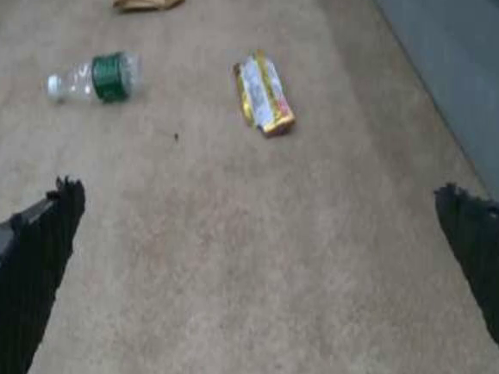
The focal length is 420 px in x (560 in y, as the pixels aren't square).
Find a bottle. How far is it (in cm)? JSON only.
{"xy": [110, 78], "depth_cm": 75.2}
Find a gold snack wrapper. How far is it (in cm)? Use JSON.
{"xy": [265, 106], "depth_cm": 69.3}
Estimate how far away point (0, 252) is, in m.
0.08
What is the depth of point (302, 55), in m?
0.84
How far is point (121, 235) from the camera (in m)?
0.56
